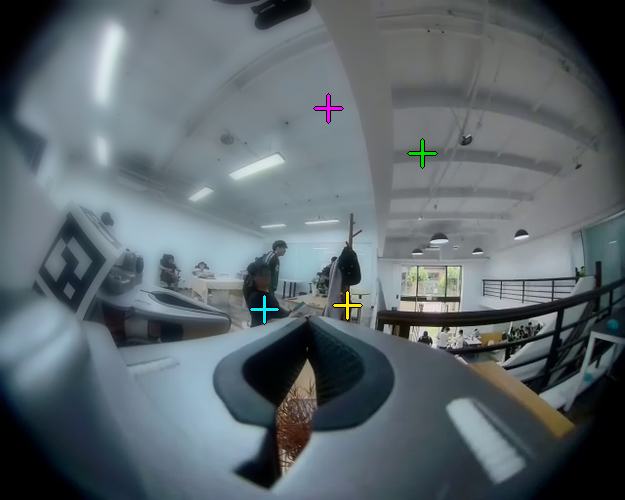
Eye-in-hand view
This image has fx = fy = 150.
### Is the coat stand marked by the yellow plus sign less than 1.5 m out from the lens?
Yes

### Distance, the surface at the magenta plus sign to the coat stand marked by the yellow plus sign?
2.7 m

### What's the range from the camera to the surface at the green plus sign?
2.4 m

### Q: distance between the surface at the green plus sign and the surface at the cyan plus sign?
3.9 m

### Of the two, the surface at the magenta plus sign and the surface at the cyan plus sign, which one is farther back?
The surface at the magenta plus sign

